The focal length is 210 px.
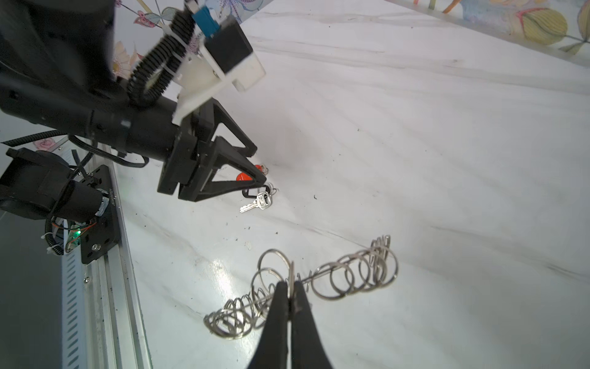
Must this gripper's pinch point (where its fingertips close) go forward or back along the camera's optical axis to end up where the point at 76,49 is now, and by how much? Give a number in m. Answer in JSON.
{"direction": "forward", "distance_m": 0.024}

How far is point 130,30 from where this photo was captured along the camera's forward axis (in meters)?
0.515

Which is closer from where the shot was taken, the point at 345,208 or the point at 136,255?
the point at 345,208

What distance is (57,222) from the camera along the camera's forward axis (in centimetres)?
42.2

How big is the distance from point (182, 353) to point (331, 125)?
0.374 meters

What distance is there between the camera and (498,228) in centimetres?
23.8

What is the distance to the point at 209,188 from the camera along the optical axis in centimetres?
21.4

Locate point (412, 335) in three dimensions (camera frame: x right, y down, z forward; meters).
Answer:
(0.131, 0.158, 0.217)

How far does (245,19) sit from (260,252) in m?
0.663

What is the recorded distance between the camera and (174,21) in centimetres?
15.4

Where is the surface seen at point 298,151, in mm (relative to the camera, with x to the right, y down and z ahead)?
(18, -37, 353)

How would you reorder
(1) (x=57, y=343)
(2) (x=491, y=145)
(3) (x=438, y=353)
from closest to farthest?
(3) (x=438, y=353)
(2) (x=491, y=145)
(1) (x=57, y=343)

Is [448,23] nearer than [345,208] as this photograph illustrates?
No

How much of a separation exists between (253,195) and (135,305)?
0.230m

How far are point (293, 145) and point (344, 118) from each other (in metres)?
0.100

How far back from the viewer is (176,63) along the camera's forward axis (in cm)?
16.5

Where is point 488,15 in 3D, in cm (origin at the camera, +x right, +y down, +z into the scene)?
(37.4, -27.6, 38.3)

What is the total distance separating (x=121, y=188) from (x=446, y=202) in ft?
1.845

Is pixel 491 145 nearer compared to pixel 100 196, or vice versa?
pixel 491 145

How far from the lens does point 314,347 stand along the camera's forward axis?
60 millimetres

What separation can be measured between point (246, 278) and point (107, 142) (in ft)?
0.707

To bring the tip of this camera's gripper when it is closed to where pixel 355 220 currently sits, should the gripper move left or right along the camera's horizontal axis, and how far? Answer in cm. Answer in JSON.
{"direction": "right", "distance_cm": 9.4}

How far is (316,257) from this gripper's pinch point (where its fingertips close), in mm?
190

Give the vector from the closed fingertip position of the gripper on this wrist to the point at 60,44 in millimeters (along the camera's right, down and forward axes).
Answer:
(-123, -117, 18)

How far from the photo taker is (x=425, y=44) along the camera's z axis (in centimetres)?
38.6

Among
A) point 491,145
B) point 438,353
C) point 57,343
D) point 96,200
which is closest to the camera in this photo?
point 438,353

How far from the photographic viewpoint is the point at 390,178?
29.3 cm
